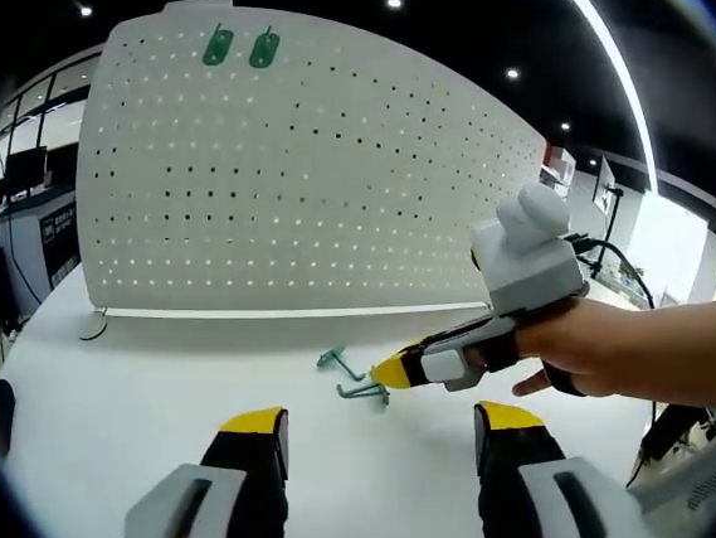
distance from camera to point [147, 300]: 25.4 cm.
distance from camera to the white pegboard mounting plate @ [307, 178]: 27.8 cm.
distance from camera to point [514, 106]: 296.4 cm.
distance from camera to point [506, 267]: 14.1 cm.
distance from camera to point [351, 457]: 17.2 cm.
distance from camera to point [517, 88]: 263.6 cm.
